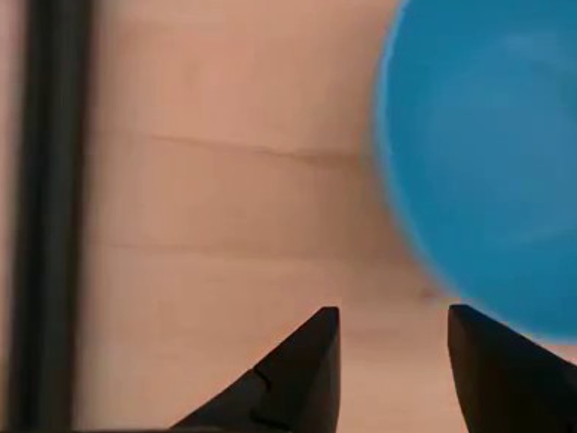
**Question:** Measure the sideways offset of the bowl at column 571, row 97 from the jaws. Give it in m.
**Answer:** right by 0.097

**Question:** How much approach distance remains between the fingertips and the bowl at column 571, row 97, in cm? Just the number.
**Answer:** 14.2

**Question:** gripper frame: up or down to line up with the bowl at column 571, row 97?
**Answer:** up

